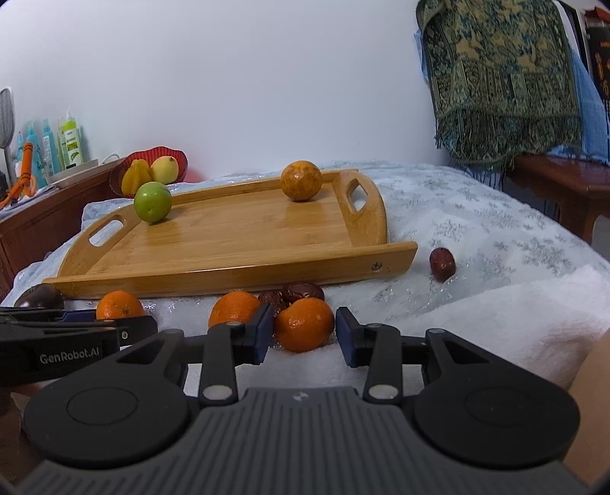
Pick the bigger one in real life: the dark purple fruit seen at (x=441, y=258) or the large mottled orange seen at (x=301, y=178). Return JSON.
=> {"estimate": "large mottled orange"}
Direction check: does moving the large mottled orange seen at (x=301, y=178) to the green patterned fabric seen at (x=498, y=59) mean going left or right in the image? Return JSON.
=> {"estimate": "right"}
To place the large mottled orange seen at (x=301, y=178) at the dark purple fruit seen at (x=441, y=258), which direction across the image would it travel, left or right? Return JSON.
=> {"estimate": "right"}
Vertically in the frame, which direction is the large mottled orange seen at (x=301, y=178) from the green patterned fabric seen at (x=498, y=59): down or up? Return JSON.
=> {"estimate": "down"}
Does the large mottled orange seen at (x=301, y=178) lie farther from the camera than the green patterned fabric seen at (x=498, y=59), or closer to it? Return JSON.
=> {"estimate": "closer"}
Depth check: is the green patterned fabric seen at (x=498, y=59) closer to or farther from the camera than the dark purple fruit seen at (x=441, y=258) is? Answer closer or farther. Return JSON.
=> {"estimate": "farther"}
